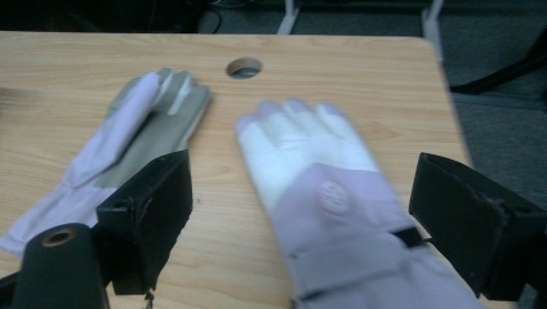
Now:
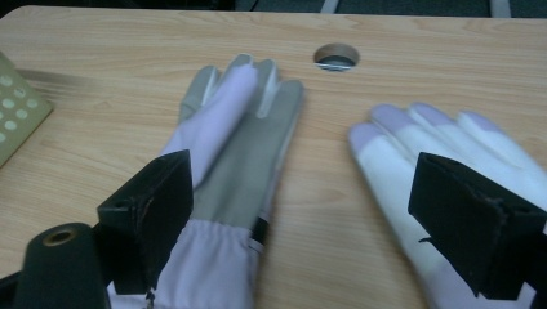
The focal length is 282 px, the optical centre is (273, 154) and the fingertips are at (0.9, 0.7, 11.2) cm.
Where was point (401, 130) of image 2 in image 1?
[270, 117]
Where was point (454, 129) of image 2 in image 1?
[308, 114]
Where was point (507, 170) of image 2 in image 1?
[332, 139]
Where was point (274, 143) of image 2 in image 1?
[177, 133]
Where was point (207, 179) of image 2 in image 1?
[119, 161]
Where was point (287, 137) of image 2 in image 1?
[189, 128]
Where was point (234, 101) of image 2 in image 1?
[139, 101]
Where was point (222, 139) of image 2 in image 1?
[130, 131]
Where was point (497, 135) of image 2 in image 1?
[337, 117]
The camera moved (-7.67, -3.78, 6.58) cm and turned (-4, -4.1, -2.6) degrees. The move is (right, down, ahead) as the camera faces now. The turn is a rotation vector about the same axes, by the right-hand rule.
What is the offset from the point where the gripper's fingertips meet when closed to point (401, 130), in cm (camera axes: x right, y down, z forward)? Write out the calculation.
In image 1: (270, 117)
Lens distortion: small
With the camera's turn undone = (270, 117) rotated by (4, 4.1, 2.6) degrees = (292, 97)
Parallax in x = 292 - 401 = -109 px
Pixels from centre = 292 - 273 = 19 px
Depth = (focal length * move right - pixels from centre * move ahead) / parallax = (282 * (-7.67) - 19 * 6.58) / (-109) = (-2162.94 - 125.02) / (-109) = -2287.96 / (-109) = 21.0 cm
Right of the camera = (x - centre x) * depth / focal length = (401 - 273) * 21.0 / 282 = 9.5 cm
Down from the camera = (y - centre y) * depth / focal length = (130 - 154) * 21.0 / 282 = -1.8 cm
From the fingertips = (right, down, depth) - fingertips = (9.5, -1.8, 21.0) - (0.9, 0.7, 11.2) = (8.6, -2.5, 9.8) cm
Would the fingertips close on that exact spot? no
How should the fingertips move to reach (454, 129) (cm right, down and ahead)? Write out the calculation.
In image 1: (308, 114)
Lens distortion: small
With the camera's turn undone = (308, 114) rotated by (4, 4.1, 2.6) degrees = (332, 95)
Parallax in x = 332 - 454 = -122 px
Pixels from centre = 332 - 273 = 59 px
Depth = (focal length * move right - pixels from centre * move ahead) / parallax = (282 * (-7.67) - 59 * 6.58) / (-122) = (-2162.94 - 388.22) / (-122) = -2551.16 / (-122) = 20.9 cm
Right of the camera: about 13.6 cm
Down from the camera: about -1.9 cm
From the fingertips = (right, down, depth) - fingertips = (13.6, -1.9, 20.9) - (0.9, 0.7, 11.2) = (12.7, -2.6, 9.7) cm
Would the fingertips close on that exact spot? no
